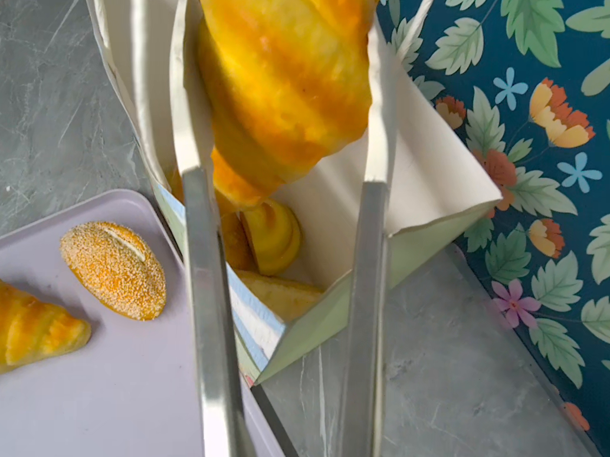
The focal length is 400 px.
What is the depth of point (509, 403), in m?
0.424
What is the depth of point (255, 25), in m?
0.113
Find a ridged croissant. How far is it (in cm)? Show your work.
Position in the image: (287, 2)
Edge pixels: (198, 35), (367, 68)
Size in the image = sqrt((367 - 198)^2 + (68 - 35)^2) = 172 px
Actual size ≈ 5.2 cm
Distance from the camera = focal length * actual size / size in the image = 400 * 5.2 / 172 = 12.1 cm
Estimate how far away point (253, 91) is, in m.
0.115
